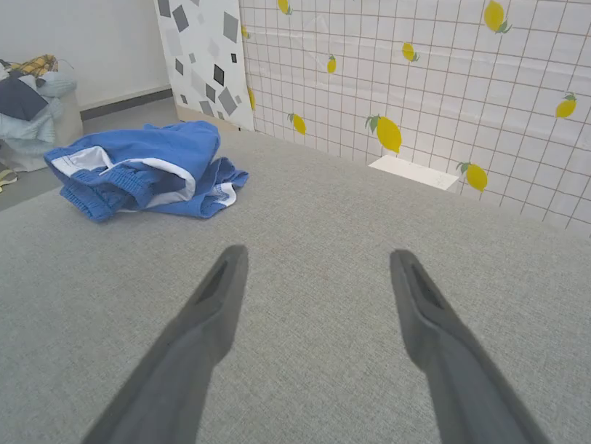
does the surface at (x=259, y=202) sit closer to the lens than the lemon-patterned grid panel seen at (x=494, y=72) does
(yes/no)
=> Yes
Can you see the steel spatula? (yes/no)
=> No
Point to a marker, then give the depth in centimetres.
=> Marker not found
Tell me the depth offset from the surface at (x=436, y=268) to the surface at (x=542, y=91).
=> 39.7 cm
